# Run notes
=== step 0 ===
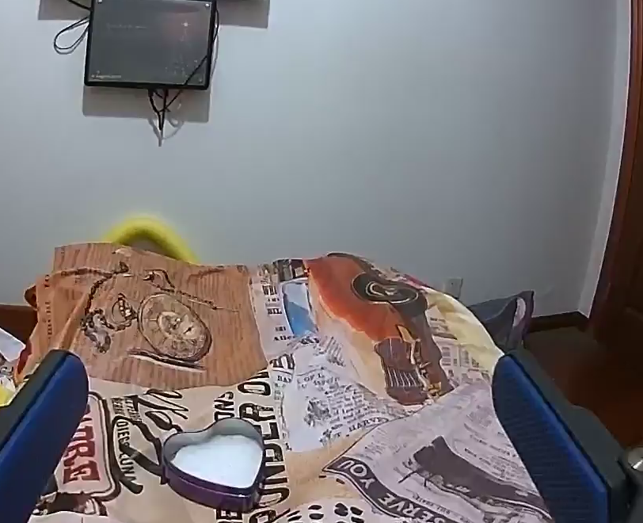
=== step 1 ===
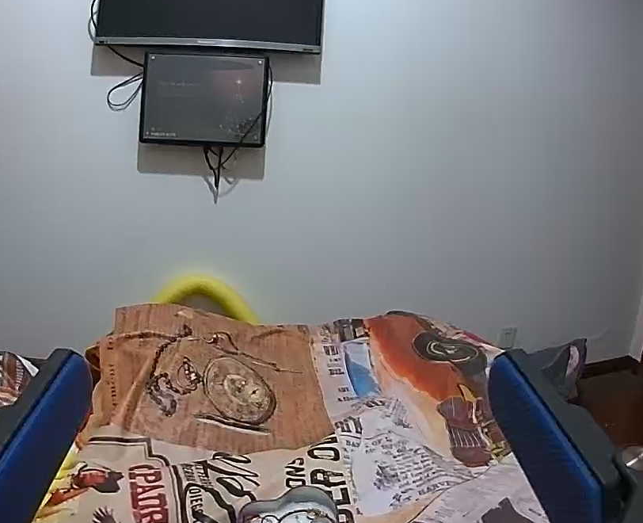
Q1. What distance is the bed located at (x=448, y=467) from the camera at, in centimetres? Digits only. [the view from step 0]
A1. 46.1

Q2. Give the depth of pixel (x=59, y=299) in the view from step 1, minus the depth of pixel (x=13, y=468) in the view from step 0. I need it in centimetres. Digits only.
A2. 145.6

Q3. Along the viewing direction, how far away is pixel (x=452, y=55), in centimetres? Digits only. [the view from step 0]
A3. 168.9

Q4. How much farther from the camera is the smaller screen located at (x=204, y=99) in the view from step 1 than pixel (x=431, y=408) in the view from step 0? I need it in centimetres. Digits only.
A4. 83.8

